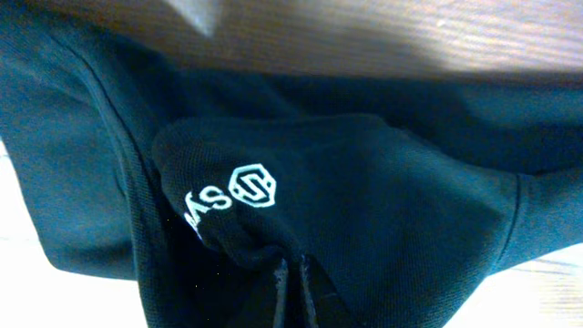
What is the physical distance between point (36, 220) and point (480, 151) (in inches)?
11.75

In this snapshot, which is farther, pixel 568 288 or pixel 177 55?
pixel 568 288

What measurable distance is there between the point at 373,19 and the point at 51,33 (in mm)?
160

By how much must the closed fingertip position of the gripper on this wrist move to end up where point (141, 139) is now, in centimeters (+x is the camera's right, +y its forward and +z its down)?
(-7.2, 4.6, -4.6)

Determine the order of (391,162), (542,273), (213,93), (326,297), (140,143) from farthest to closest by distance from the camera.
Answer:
(542,273), (391,162), (213,93), (140,143), (326,297)

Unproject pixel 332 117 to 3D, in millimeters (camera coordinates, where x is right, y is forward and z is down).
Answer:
(23, 176, -28)

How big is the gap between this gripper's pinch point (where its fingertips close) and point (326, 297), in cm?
3.0

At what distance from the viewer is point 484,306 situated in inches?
11.39

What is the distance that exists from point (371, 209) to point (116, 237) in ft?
0.567

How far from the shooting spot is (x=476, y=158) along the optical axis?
0.671 feet

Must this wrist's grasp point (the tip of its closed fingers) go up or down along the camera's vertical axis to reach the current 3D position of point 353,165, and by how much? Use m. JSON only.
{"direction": "up", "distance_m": 0.033}

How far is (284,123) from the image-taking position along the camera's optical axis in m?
0.170

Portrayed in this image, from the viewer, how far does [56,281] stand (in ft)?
0.710

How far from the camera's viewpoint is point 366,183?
0.188 meters

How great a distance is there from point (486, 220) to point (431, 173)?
5.4cm

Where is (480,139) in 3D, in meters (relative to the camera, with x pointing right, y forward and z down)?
(0.127, 0.200, -0.017)

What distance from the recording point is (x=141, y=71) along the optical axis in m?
0.151

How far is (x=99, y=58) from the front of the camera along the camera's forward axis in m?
0.139

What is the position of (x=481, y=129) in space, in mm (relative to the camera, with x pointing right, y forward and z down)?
(126, 197, -23)

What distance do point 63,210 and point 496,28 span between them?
28.7cm

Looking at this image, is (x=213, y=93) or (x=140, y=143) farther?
(x=213, y=93)

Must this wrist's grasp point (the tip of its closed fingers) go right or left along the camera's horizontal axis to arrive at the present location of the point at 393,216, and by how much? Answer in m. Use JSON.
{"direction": "right", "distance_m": 0.066}

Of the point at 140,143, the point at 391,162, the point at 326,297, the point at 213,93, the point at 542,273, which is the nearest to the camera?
the point at 326,297

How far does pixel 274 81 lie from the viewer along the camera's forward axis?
6.68 inches

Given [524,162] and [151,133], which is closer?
[151,133]

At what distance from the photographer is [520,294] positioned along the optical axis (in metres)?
0.288
